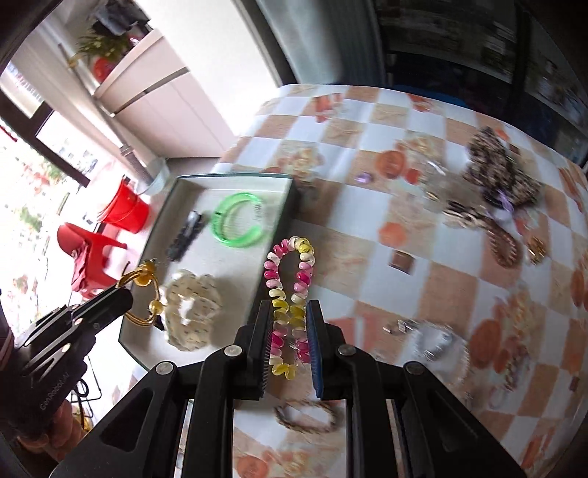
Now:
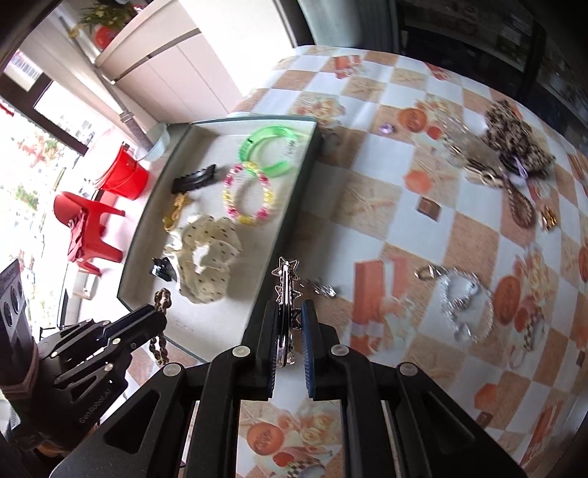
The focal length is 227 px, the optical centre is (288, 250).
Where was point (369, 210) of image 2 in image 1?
[341, 268]
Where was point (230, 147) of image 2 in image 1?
[214, 203]
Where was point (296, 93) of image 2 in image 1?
[277, 142]
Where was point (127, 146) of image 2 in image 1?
[127, 179]
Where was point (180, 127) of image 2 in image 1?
[179, 161]
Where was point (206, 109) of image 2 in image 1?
[203, 144]
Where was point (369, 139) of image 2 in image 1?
[345, 191]
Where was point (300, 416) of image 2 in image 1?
[281, 452]
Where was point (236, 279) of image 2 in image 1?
[219, 330]
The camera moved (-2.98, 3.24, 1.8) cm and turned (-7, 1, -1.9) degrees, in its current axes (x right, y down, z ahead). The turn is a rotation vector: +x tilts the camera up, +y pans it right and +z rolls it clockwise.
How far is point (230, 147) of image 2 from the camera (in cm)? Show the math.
In image 1: (214, 203)
Lens distortion: too large to triangulate
Depth by eye: about 28.9 cm
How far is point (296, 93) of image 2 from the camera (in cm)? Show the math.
In image 1: (277, 142)
Lens distortion: too large to triangulate
Depth by eye: about 29.4 cm
